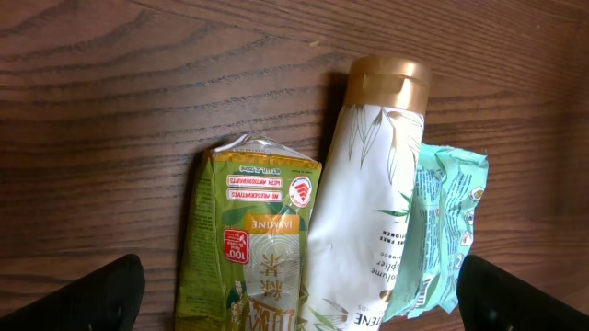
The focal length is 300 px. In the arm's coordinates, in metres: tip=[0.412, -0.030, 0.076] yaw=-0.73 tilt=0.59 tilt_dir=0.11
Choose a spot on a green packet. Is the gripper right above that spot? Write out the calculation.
Green packet: at (256, 184)
Going straight down, the gripper lands at: (256, 240)
Offset right in the picture ≈ 0.000 m
Offset up in the picture ≈ 0.025 m
Picture right, in the arm's axes = (cos(yaw), sin(yaw)) = (cos(-0.73), sin(-0.73)) = (0.745, -0.667)
Picture up, in the arm's axes = (-sin(yaw), cos(yaw)) = (0.667, 0.745)
Move = offset right · picture right + offset up · picture up = 0.000 · (0.745, -0.667) + 0.025 · (0.667, 0.745) = (0.017, 0.019) m
Goal = tip + move = (0.412, -0.030) + (0.017, 0.019) = (0.429, -0.011) m
Length of the move = √(0.017² + 0.019²) = 0.025 m
Lined up (within 0.02 m)? 0.025 ≥ 0.02, so no
